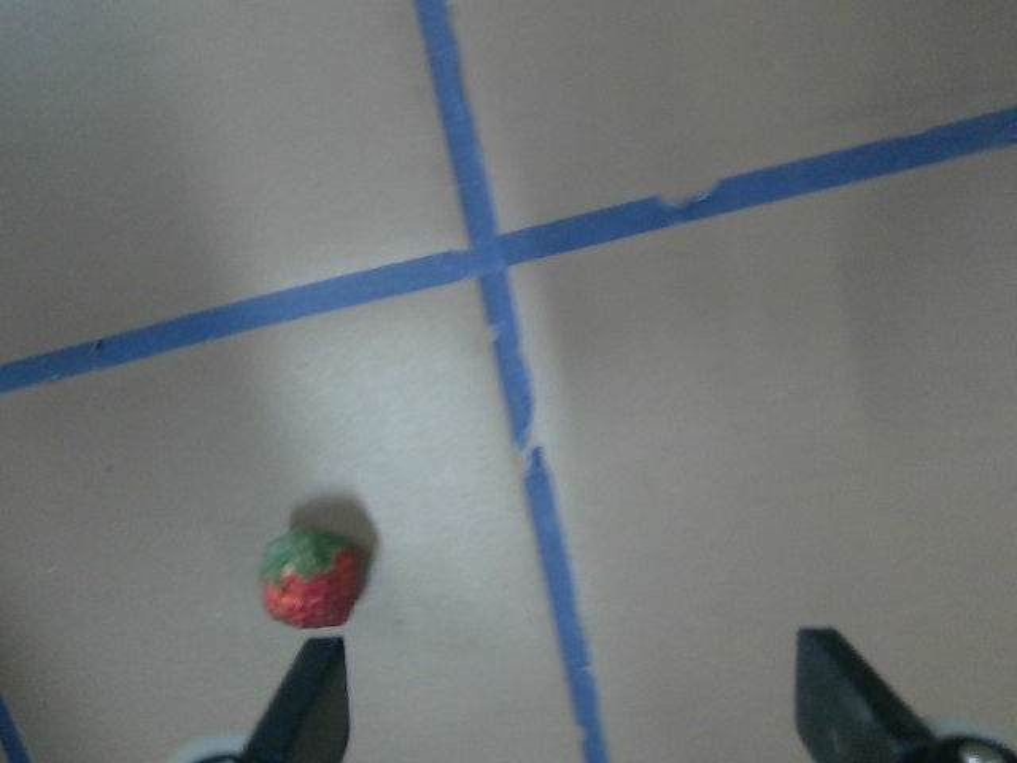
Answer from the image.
- How wide is the red strawberry @ (309, 568) where the fingers would close on it?
- 32 millimeters
- Can you tell how far the red strawberry @ (309, 568) is from the camera?
- 240 millimeters
